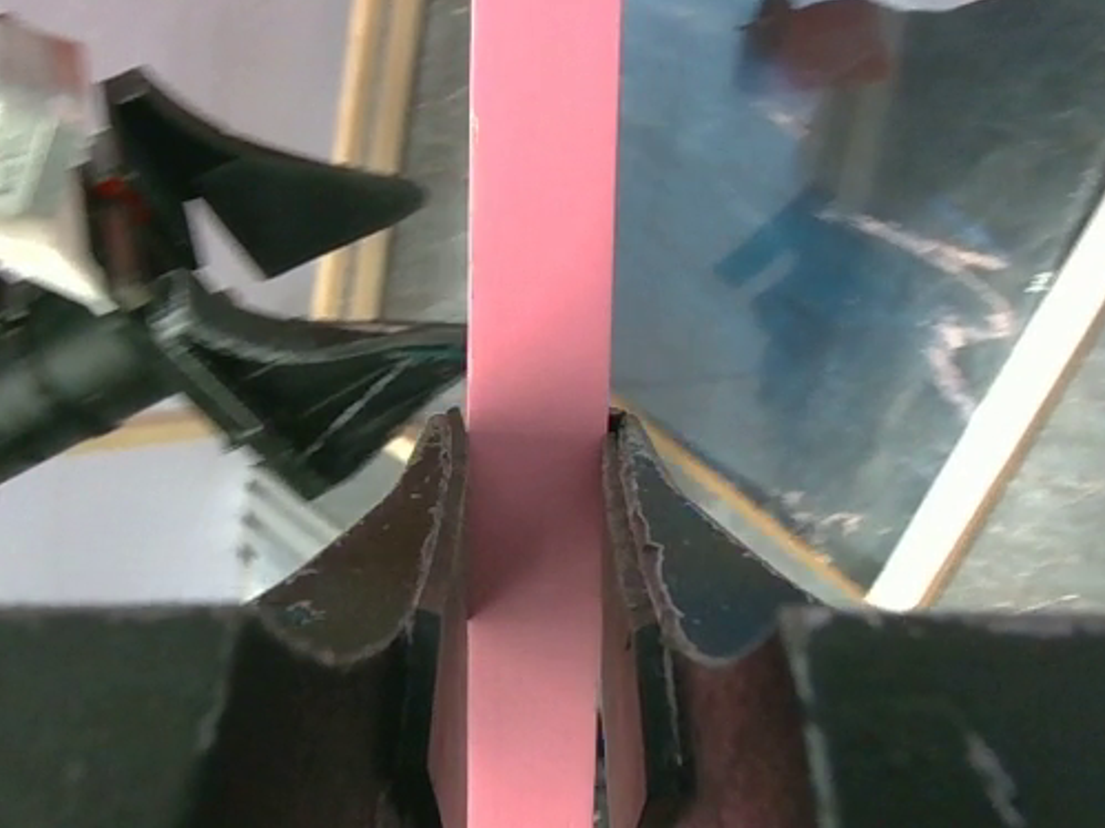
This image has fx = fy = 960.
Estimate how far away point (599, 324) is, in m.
0.133
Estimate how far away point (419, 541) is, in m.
0.093
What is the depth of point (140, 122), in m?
0.335
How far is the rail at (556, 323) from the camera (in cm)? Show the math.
Real span: about 2.0 cm
Edges: (469, 320), (610, 325)
Span in the image = sqrt((610 - 469)^2 + (325 - 320)^2) = 141 px
Depth = focal length * real span / span in the image = 960 * 2.0 / 141 = 13.6 cm
